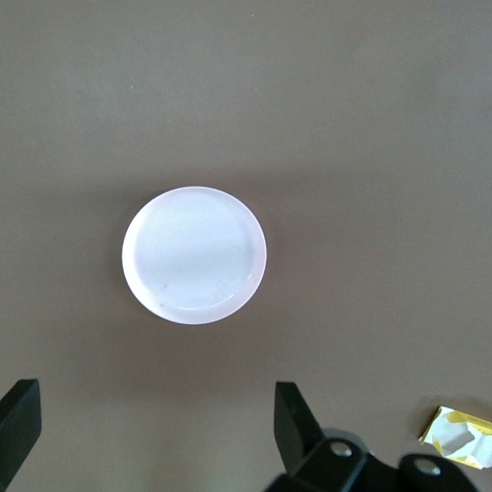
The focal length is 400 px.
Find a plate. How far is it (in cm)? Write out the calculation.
Pixel: (193, 250)
Edge pixels: (122, 255), (266, 255)
Size in the image = 266 − 122 = 144 px
Actual size ≈ 18.6 cm
Depth = focal length × actual size / size in the image = 400 × 18.6 / 144 = 51.7 cm
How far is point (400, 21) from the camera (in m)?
0.462
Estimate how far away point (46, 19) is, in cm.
45.0
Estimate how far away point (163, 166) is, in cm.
49.8
